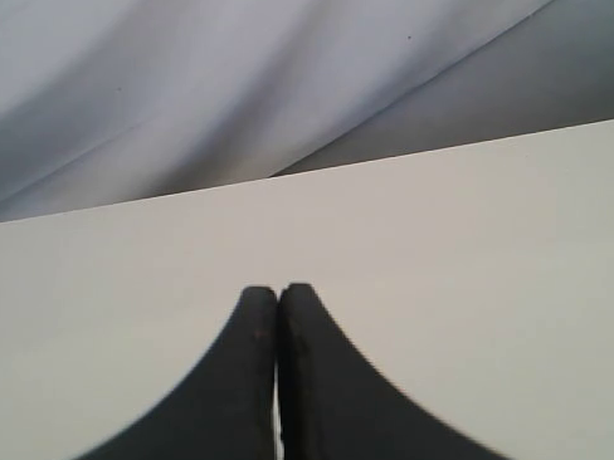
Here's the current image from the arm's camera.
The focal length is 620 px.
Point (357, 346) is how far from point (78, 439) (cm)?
19.6
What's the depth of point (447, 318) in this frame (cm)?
44.8
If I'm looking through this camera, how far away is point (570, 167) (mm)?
609
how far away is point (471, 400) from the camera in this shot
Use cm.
38.3
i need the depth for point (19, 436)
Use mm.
426
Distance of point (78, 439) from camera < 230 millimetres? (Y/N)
N
